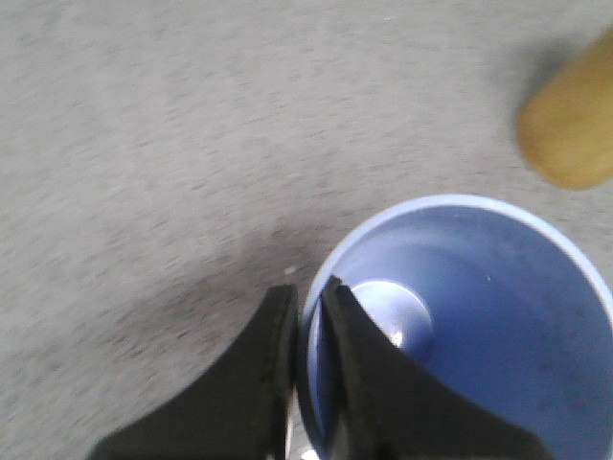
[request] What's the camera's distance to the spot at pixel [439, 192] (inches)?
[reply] Roughly 12.5 inches
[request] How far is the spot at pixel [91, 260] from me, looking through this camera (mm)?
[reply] Roughly 273 millimetres
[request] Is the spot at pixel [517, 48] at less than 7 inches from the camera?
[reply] Nope
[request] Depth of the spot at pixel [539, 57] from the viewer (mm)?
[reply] Roughly 364 millimetres
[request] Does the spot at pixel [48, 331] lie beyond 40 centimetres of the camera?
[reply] Nope
